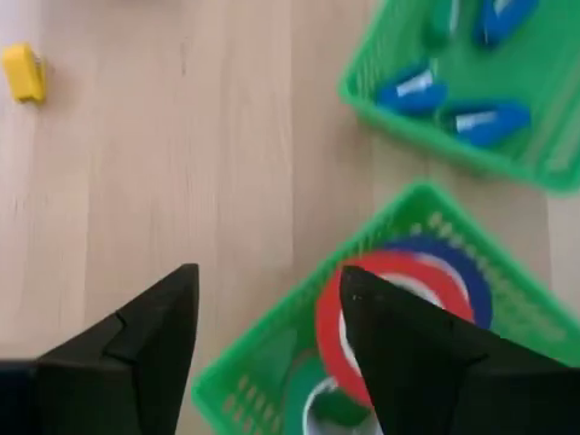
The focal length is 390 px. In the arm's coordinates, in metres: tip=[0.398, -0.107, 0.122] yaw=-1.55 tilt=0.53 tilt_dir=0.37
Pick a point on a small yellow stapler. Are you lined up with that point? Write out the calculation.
Small yellow stapler: at (23, 67)
Where the gripper would land: (298, 276)
Gap right in the image ~ -0.183 m
Gap up in the image ~ 0.141 m
Image right, in the arm's axes = (cos(yaw), sin(yaw)) = (cos(-1.55), sin(-1.55)) = (0.021, -1.000)
Image up, in the arm's axes = (-sin(yaw), cos(yaw)) = (1.000, 0.021)
Move = gap right * image right + gap up * image up = -0.183 * (0.021, -1.000) + 0.141 * (1.000, 0.021) = (0.137, 0.186) m
Goal = tip + move = (0.398, -0.107) + (0.137, 0.186) = (0.535, 0.079) m
Distance to move = sqrt(0.137**2 + 0.186**2) = 0.231 m
Lined up (within 0.02 m)? 0.231 >= 0.02, so no
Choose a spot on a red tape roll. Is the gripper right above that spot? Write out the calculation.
Red tape roll: at (396, 266)
Where the gripper would land: (298, 276)
Gap right in the image ~ 0.043 m
Gap up in the image ~ 0.005 m
Image right, in the arm's axes = (cos(yaw), sin(yaw)) = (cos(-1.55), sin(-1.55)) = (0.021, -1.000)
Image up, in the arm's axes = (-sin(yaw), cos(yaw)) = (1.000, 0.021)
Move = gap right * image right + gap up * image up = 0.043 * (0.021, -1.000) + 0.005 * (1.000, 0.021) = (0.006, -0.043) m
Goal = tip + move = (0.398, -0.107) + (0.006, -0.043) = (0.404, -0.150) m
Distance to move = sqrt(0.006**2 + (-0.043)**2) = 0.043 m
Lined up (within 0.02 m)? 0.043 >= 0.02, so no
